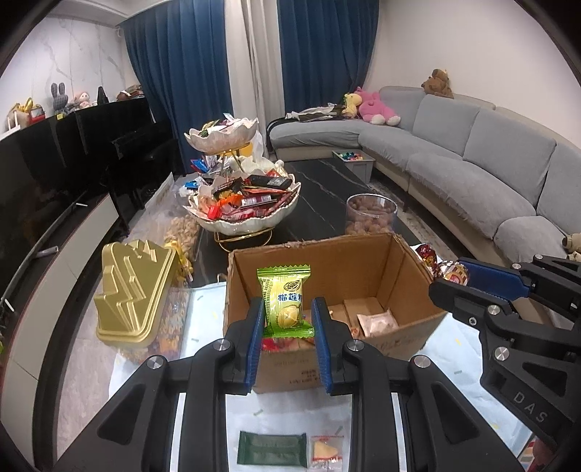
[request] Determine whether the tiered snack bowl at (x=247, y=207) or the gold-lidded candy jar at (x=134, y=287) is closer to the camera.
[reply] It's the gold-lidded candy jar.
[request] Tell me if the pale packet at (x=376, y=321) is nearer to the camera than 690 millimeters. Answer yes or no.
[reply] yes
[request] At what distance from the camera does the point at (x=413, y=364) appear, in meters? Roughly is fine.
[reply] Around 0.06 meters.
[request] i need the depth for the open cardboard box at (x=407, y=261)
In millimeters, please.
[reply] Maybe 271 millimeters.
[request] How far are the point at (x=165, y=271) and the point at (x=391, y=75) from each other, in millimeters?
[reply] The distance is about 3083 millimeters.
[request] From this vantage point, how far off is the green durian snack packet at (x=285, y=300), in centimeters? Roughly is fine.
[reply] 12 centimeters, roughly.
